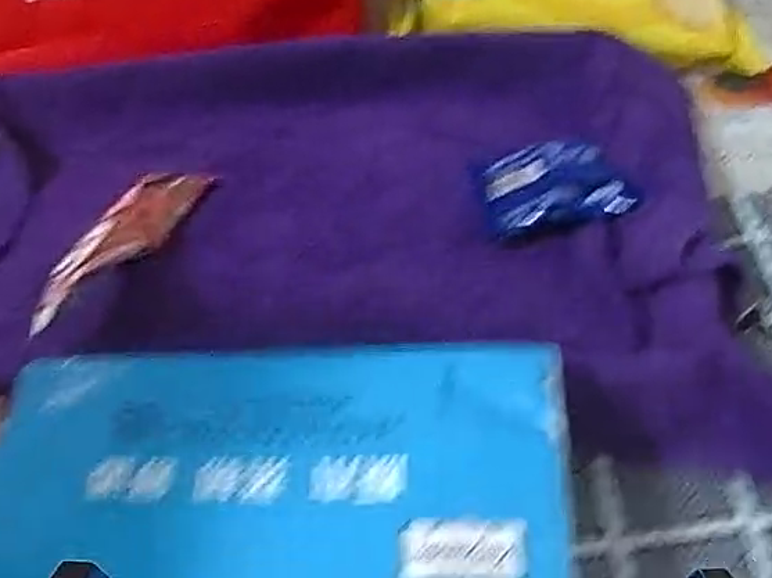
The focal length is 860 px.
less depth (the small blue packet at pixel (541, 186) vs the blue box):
The blue box
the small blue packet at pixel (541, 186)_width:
2.1 inches
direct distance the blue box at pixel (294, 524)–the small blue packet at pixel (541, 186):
7.2 inches
